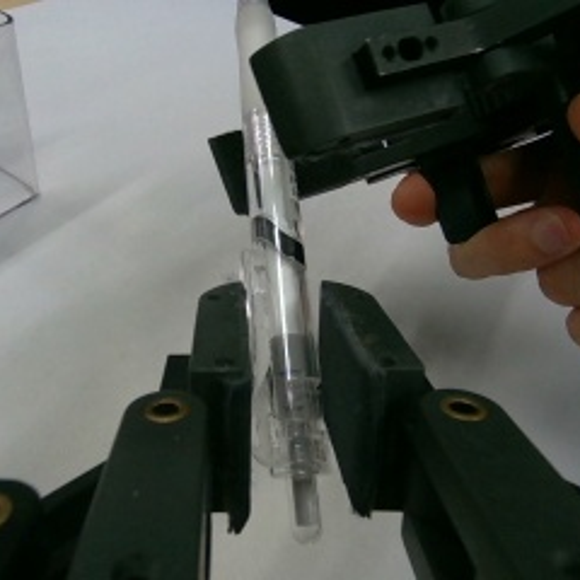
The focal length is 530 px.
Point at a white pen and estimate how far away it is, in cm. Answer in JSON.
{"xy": [283, 351], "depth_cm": 8.9}
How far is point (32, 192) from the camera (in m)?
0.263
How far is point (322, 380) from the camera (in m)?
0.090
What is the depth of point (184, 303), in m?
0.232
